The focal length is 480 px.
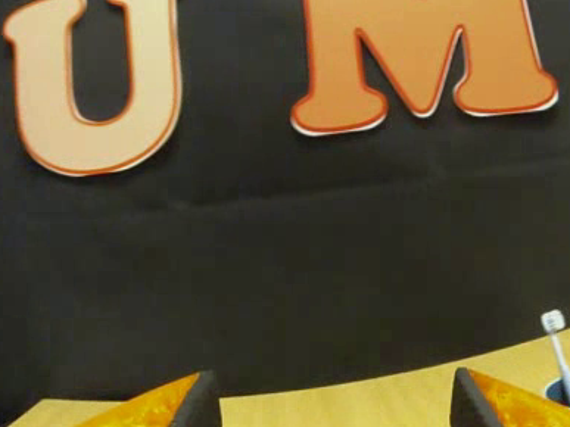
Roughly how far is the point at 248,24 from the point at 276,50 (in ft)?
0.203

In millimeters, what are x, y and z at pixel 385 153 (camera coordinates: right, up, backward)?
(140, 94, -643)

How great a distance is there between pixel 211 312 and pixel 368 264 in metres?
0.246

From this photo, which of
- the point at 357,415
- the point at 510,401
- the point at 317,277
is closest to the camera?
the point at 510,401

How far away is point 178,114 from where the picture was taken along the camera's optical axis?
2.111 ft

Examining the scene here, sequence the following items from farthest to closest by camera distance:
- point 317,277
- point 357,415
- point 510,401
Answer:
point 317,277 > point 357,415 > point 510,401

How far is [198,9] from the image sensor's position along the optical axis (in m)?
0.620

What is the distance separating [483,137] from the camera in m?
0.636

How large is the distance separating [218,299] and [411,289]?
0.284 meters

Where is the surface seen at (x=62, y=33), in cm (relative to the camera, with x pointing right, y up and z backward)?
(-36.1, 31.3, -63.8)

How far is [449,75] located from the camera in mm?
618

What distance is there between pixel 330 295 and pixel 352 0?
48.4 cm

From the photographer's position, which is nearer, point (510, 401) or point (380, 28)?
point (510, 401)

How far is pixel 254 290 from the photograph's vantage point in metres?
0.677

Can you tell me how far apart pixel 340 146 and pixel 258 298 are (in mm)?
274

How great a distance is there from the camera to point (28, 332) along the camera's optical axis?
697mm

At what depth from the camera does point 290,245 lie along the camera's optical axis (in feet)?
2.184

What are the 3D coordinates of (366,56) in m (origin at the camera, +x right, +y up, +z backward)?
(0.111, 0.249, -0.621)

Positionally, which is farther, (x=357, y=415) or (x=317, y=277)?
(x=317, y=277)

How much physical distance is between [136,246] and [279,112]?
0.303m

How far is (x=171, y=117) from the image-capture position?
647mm

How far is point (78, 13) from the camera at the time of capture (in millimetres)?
633

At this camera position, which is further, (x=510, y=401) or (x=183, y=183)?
(x=183, y=183)
